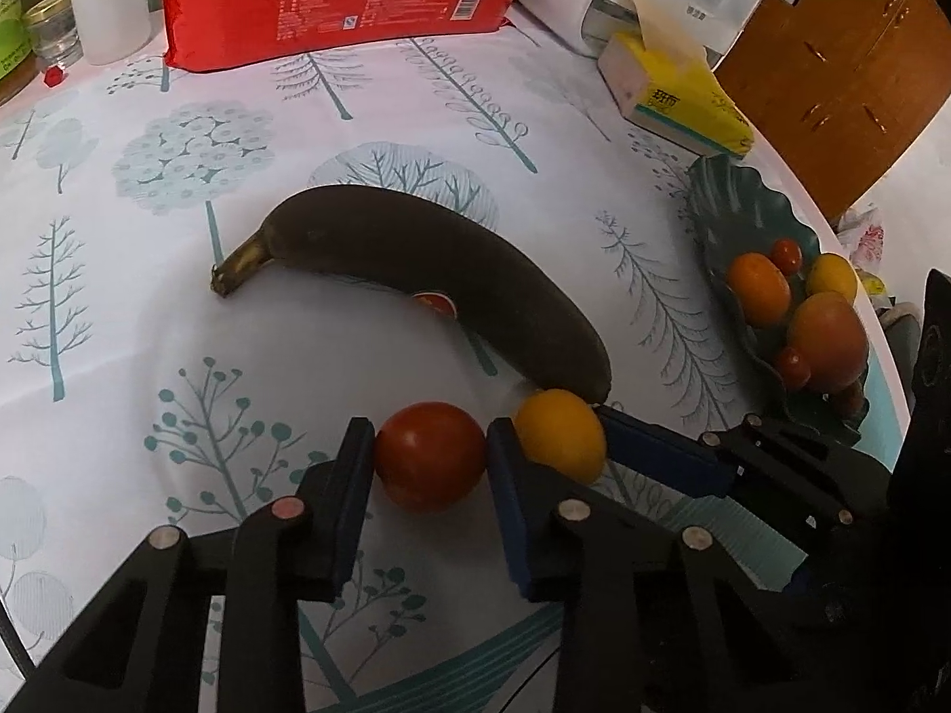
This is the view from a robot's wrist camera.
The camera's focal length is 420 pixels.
- From the camera's view, compared with the dark overripe banana, is the dark green scalloped dish at pixel (737, 213) right or left?
- Right.
- Across the image, toward the red tomato at pixel (432, 446), which way does the yellow box at pixel (680, 103) need to go? Left or right?
- Left.
- Can you confirm whether the red tomato at pixel (432, 446) is wider than 1 cm? Write 1 for yes and 0 for no.
- 1
- In the frame, which way do you look from the yellow box at pixel (680, 103) to find the red tomato at pixel (432, 446): down or up?
- Down.
- To end up at the dark green scalloped dish at pixel (737, 213), does the red tomato at pixel (432, 446) have to move farther from the camera or closer to it?
- Farther.
- Relative to the dark overripe banana, is the yellow box at pixel (680, 103) up or down in the image?
- Up.
- To get to the dark overripe banana, which way along the depth axis does the yellow box at pixel (680, 103) move, closer to the camera or farther from it?
- Closer.
- Moving the dark green scalloped dish at pixel (737, 213) toward the yellow box at pixel (680, 103): up or down, as seen in the picture?
- Up.
